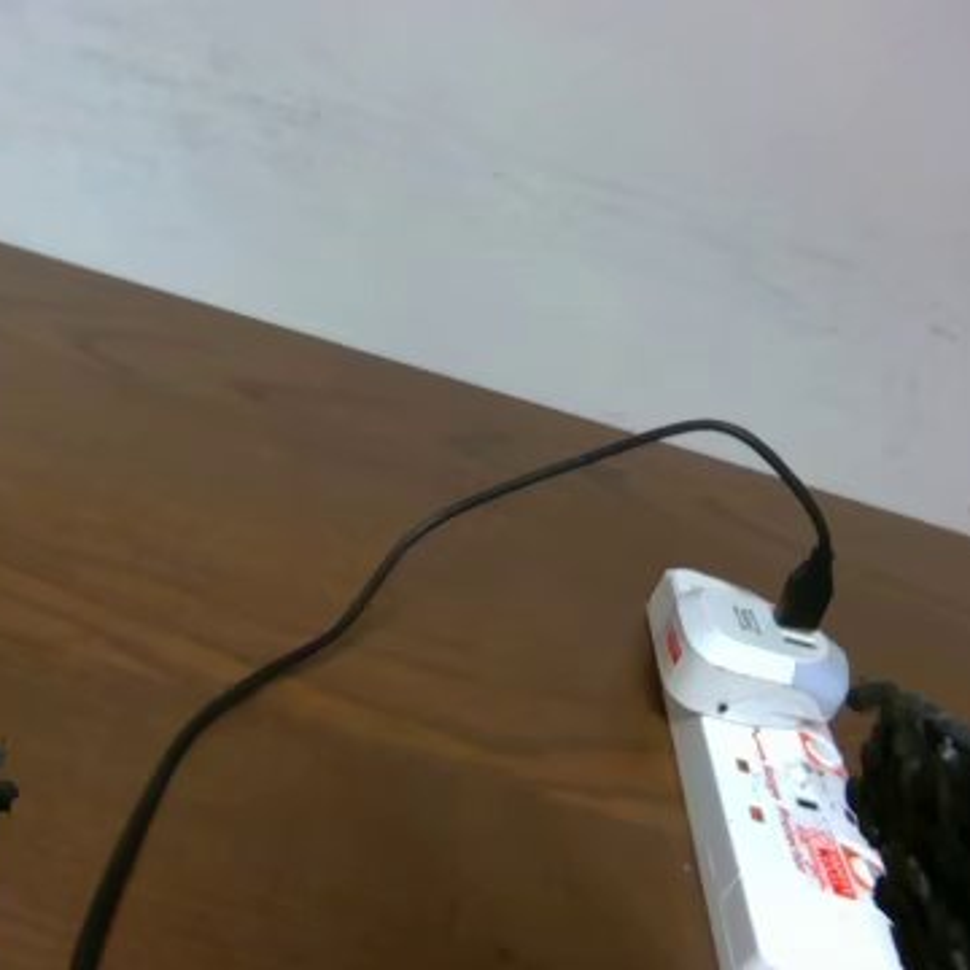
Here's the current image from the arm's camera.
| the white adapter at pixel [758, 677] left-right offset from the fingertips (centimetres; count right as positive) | 13.4 |
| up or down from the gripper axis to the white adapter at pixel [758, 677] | down |
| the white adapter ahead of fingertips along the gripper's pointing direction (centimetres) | 19.7 |
